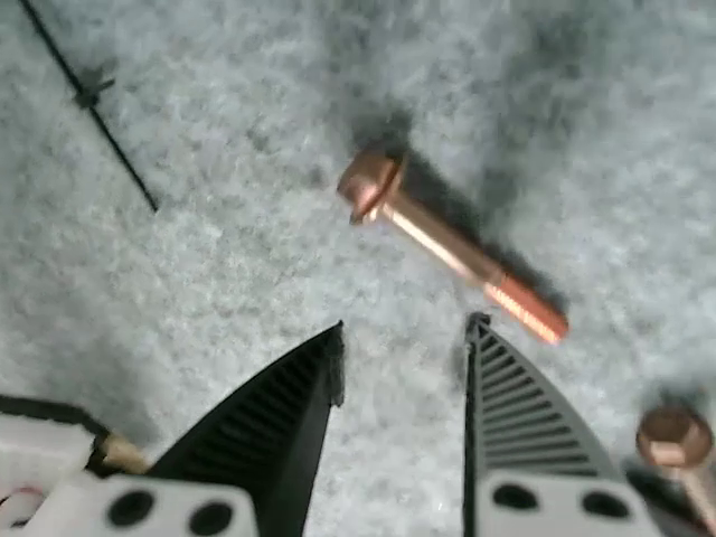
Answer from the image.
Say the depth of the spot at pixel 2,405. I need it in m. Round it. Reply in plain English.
In camera coordinates, the spot at pixel 2,405 has a depth of 0.22 metres.
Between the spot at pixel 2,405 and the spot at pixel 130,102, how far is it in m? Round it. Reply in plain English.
The distance of the spot at pixel 130,102 from the spot at pixel 2,405 is about 0.17 metres.
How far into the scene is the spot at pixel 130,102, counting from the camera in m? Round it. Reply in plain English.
The depth of the spot at pixel 130,102 is 0.13 metres.
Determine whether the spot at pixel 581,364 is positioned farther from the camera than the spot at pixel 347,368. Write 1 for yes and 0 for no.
0
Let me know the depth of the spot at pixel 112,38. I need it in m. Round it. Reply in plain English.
Looking through the camera, the spot at pixel 112,38 is about 0.12 metres away.
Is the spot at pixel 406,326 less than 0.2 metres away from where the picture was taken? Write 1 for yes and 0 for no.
1
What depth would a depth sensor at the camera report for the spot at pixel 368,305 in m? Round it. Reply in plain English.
The camera's distance to the spot at pixel 368,305 comes out to 0.15 metres.
